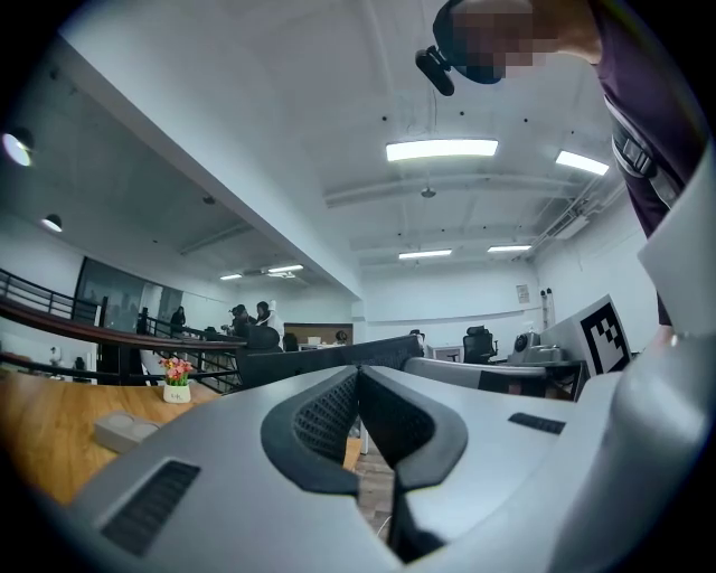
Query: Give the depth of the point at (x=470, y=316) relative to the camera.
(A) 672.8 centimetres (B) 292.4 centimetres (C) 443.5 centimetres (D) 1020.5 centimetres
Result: C
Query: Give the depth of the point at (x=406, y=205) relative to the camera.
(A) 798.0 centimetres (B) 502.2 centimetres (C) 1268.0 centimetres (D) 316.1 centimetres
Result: D
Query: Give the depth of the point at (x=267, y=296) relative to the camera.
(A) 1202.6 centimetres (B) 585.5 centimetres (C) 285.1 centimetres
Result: B
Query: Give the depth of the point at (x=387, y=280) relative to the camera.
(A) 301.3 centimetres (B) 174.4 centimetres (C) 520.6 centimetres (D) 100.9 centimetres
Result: C
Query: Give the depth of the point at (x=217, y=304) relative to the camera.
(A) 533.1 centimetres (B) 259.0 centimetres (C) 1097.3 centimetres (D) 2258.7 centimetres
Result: A
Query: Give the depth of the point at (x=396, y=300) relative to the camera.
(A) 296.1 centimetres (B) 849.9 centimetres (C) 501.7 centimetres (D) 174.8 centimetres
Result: C
